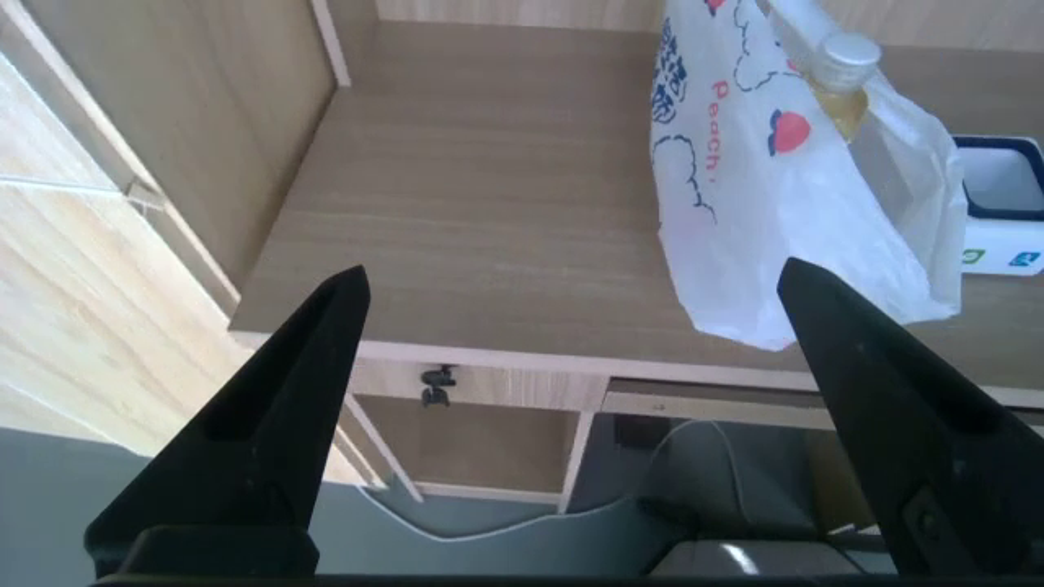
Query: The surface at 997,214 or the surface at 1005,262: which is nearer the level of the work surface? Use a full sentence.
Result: The one that's lower is the surface at 1005,262.
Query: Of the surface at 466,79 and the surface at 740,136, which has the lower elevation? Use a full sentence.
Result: The one that's lower is the surface at 466,79.
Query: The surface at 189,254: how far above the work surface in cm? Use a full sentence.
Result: Relative to the work surface, the height of the surface at 189,254 is 2.6 cm.
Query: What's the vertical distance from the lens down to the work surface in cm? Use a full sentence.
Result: The lens's height over the work surface is 37.7 cm.
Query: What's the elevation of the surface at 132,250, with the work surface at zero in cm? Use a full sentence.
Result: The surface at 132,250 is 3.9 cm above the work surface.
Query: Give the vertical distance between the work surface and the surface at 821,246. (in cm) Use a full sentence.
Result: Relative to the work surface, the height of the surface at 821,246 is 12.5 cm.
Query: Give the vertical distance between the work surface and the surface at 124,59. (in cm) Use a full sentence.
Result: The surface at 124,59 is 17.4 cm above the work surface.
